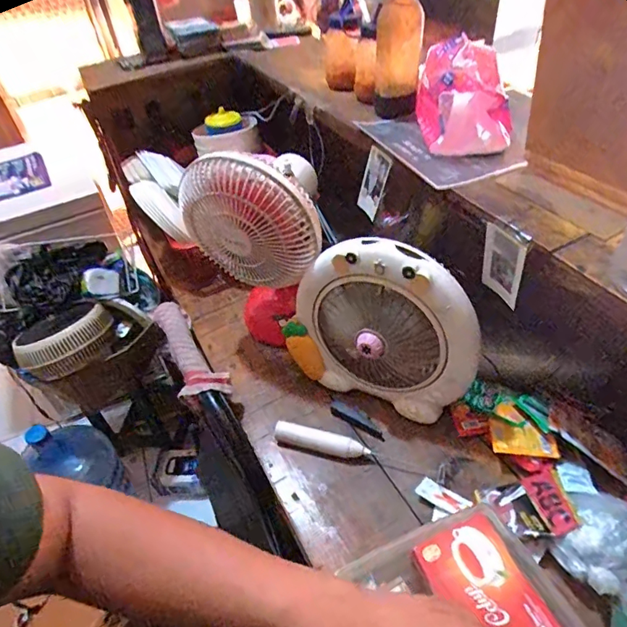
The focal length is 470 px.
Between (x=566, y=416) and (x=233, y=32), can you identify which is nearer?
(x=566, y=416)

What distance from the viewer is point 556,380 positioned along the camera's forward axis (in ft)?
2.151

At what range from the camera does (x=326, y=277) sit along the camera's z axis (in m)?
0.617

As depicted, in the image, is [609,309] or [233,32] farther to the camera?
[233,32]

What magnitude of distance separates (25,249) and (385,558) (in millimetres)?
1193

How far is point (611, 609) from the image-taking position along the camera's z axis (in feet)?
1.527

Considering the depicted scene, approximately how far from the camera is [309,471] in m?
0.653

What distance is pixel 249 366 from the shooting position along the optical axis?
81.2cm

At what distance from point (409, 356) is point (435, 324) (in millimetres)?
68

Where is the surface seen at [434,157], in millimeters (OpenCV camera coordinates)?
(153, -197, 611)

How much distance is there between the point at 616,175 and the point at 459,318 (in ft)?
0.768

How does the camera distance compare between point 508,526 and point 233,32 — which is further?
point 233,32

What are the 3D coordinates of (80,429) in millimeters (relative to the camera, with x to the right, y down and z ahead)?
(-717, 358, 1430)

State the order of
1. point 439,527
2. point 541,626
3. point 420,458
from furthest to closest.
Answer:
point 420,458, point 439,527, point 541,626

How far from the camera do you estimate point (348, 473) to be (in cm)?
63.9

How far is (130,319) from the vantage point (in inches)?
50.48

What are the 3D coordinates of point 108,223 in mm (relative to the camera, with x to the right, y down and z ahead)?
(-633, -277, 1459)

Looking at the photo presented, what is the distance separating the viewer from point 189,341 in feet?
2.712

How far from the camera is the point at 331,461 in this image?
2.142ft

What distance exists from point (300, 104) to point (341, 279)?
360mm

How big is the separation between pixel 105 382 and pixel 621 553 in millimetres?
1217

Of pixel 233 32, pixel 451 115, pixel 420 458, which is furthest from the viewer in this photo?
pixel 233 32

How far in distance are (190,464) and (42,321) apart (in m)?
0.640
